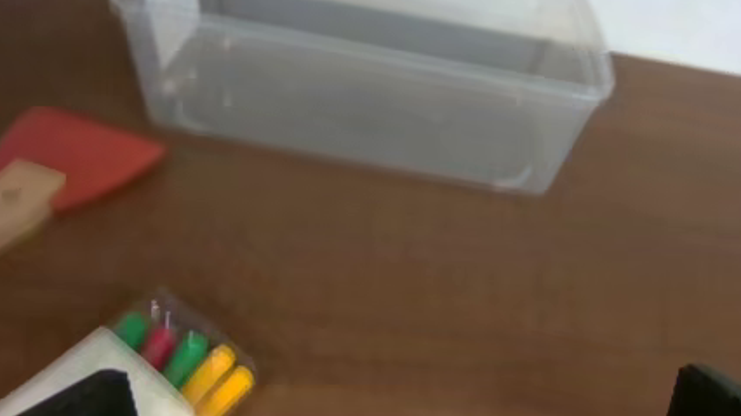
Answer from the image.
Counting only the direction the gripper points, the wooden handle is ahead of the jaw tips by 204 millimetres.
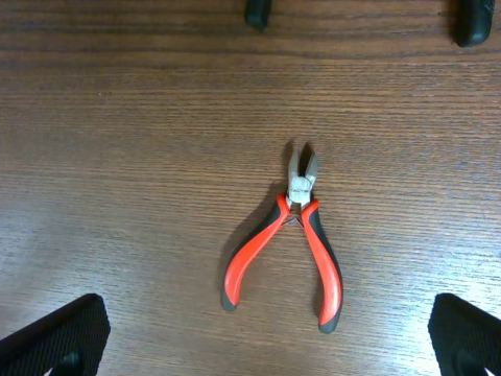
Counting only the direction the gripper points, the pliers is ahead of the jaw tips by 101 millimetres.
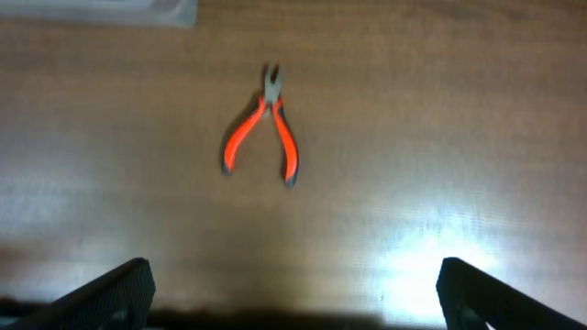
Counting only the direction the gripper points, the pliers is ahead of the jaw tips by 207 millimetres.
